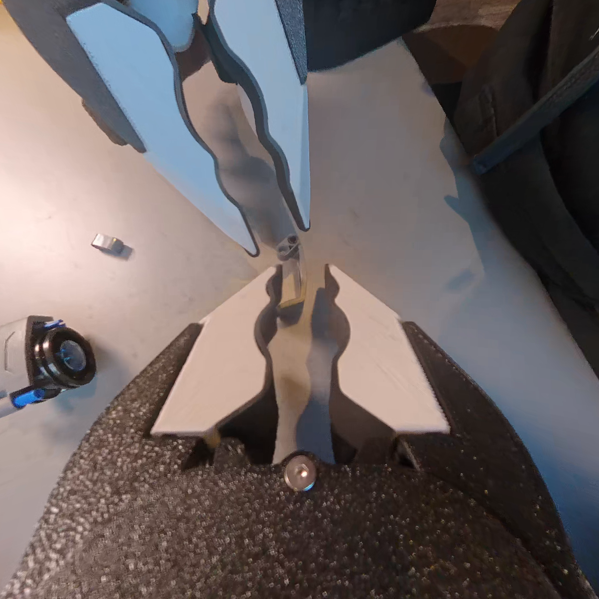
Seen from the camera, pixel (27, 472) lies further off than pixel (366, 320) by about 1.6in.
From the lens, pixel (76, 235) is about 6.9in away.
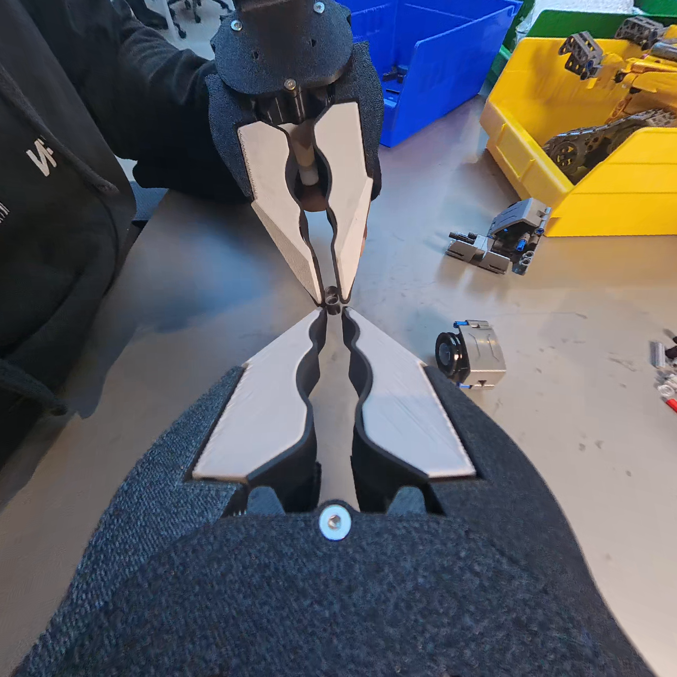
From the lens, pixel (597, 184) is about 9.3in away.
